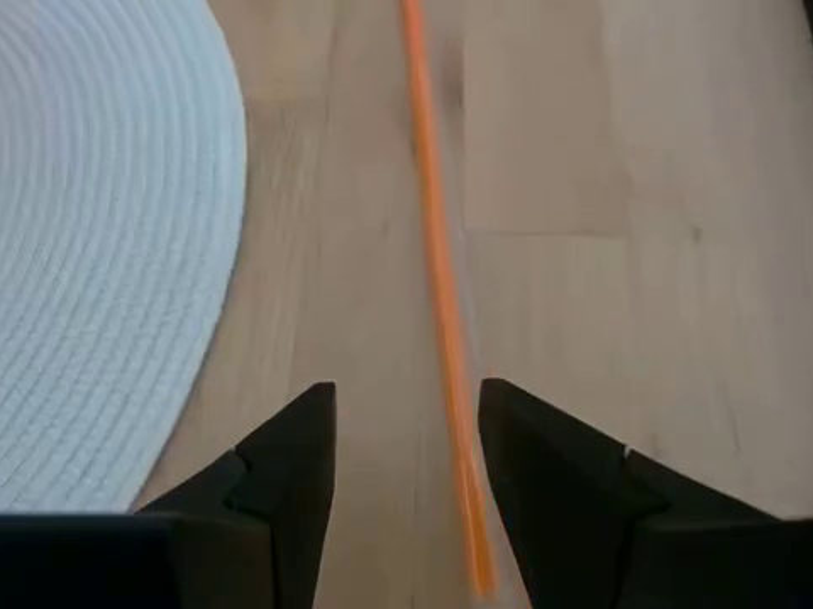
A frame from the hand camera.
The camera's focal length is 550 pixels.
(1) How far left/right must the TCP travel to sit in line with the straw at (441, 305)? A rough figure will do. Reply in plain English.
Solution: My estimate is 15 millimetres right.
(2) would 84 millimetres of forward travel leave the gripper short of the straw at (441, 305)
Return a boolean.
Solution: False
